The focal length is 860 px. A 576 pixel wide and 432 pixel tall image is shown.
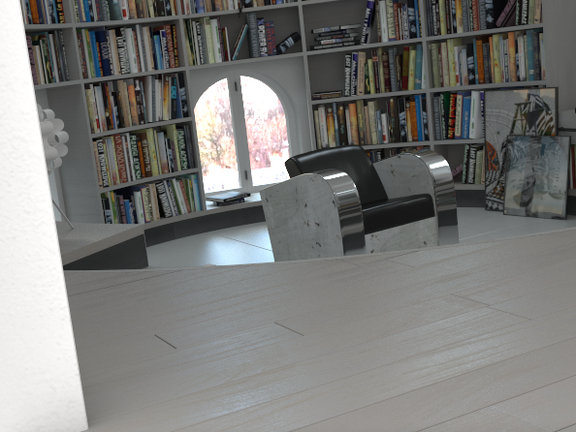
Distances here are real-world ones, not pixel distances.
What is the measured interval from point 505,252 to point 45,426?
1.40 m

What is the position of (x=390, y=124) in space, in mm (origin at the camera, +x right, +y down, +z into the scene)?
(785, -707, 6727)

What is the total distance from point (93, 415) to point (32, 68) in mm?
4350

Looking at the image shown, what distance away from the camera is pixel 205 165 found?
33130 millimetres

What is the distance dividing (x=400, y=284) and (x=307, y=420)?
80 cm

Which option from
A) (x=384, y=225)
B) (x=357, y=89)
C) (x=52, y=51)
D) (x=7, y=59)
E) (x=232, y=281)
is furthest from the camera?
(x=357, y=89)

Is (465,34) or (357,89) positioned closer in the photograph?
(465,34)

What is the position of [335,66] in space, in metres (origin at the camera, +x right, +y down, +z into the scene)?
(0.37, -1.21, 6.98)

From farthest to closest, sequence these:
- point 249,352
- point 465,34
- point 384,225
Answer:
point 465,34, point 384,225, point 249,352

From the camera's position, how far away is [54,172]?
606 centimetres

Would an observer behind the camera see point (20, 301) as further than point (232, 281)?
No

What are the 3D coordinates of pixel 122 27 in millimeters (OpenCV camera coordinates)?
(-1202, -1372, 6194)

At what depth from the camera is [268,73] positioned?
23.0ft

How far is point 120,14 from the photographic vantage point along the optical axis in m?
6.10

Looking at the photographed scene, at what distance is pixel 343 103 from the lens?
6.92 metres

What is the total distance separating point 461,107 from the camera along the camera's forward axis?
6437 mm

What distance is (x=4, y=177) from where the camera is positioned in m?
1.35

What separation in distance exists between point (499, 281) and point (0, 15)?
1.32 meters

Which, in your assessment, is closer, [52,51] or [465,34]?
[52,51]

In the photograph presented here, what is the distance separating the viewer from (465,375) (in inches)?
61.0

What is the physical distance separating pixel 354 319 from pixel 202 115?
31424 mm

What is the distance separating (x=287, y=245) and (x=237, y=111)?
2.51 metres

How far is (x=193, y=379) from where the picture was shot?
65.1 inches
